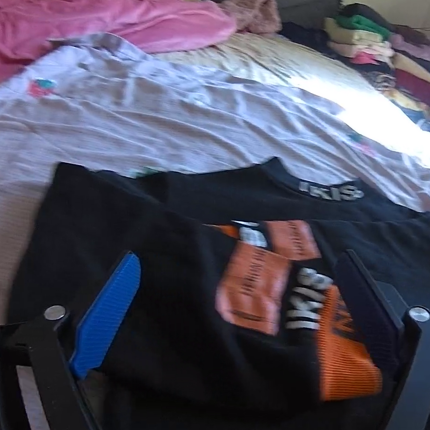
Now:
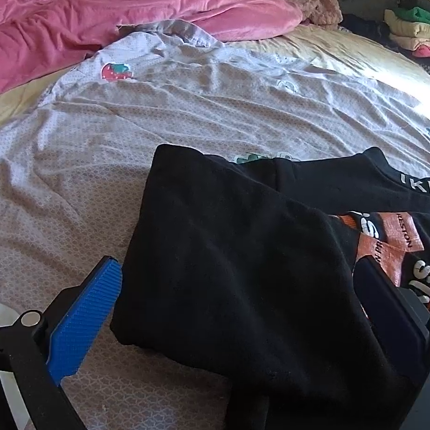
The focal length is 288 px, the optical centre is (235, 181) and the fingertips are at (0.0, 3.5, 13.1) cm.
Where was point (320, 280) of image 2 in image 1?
[182, 288]
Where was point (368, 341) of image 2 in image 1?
[225, 346]
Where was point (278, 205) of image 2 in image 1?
[154, 216]
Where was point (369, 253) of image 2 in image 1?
[249, 260]
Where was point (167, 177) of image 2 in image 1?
[55, 192]
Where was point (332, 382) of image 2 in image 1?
[189, 381]
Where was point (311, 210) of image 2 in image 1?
[187, 220]
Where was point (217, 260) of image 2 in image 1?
[88, 266]
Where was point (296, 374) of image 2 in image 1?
[154, 372]
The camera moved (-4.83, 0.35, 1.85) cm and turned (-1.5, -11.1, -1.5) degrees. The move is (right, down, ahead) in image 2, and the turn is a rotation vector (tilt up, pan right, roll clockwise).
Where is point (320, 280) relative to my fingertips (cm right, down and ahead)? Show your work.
Match in image 1: (182, 288)
Lens distortion: too large to triangulate
Depth by eye ≈ 15.2 cm
Right of the camera ≈ 4.8 cm
Down from the camera ≈ 5.6 cm
From the fingertips = (right, down, depth) - fingertips = (4.8, 5.6, 15.2) - (0.0, 3.5, 13.1) = (4.8, 2.1, 2.1) cm
Between the fingers? no
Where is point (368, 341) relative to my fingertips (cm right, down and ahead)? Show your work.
Match in image 1: (225, 346)
Lens distortion: too large to triangulate
Depth by eye ≈ 12.3 cm
Right of the camera ≈ 7.1 cm
Down from the camera ≈ 8.4 cm
From the fingertips = (right, down, depth) - fingertips = (7.1, 8.4, 12.3) - (0.0, 3.5, 13.1) = (7.1, 4.9, -0.8) cm
Between the fingers? no
